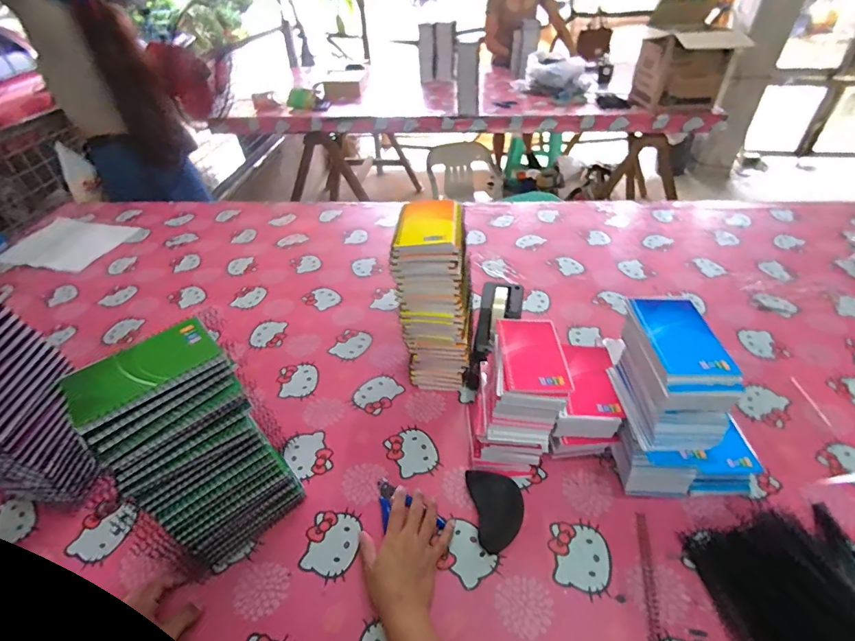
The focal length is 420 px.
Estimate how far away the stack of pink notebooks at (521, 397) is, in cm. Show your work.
Endpoints: (546, 320), (506, 475)
Actual size ≈ 23.4 cm
Size in the image = √((546 - 506)² + (475 - 320)²) = 160 px
Depth = focal length × actual size / size in the image = 420 × 23.4 / 160 = 61.4 cm
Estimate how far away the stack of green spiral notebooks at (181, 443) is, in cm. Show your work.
Endpoints: (123, 349), (239, 555)
Actual size ≈ 28.1 cm
Size in the image = √((239 - 123)² + (555 - 349)²) = 236 px
Depth = focal length × actual size / size in the image = 420 × 28.1 / 236 = 50.0 cm
